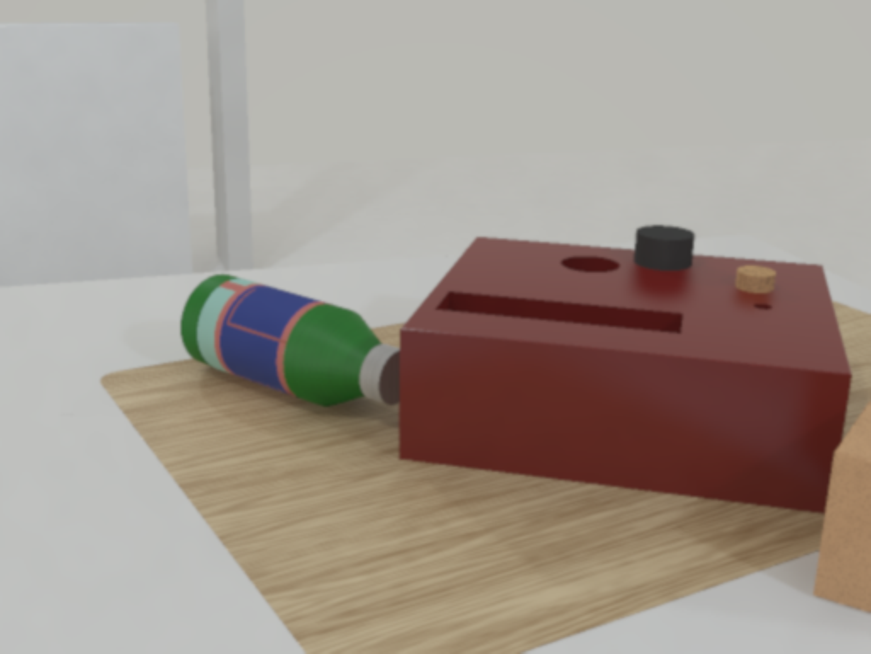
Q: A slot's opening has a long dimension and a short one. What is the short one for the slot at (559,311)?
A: 0.032 metres
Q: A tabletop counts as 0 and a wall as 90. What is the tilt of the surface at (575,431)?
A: 90°
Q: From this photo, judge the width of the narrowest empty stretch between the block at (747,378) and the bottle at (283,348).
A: 0.006 metres
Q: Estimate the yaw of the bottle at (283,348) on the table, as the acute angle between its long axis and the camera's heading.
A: 52°
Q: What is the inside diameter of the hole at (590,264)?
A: 0.034 metres
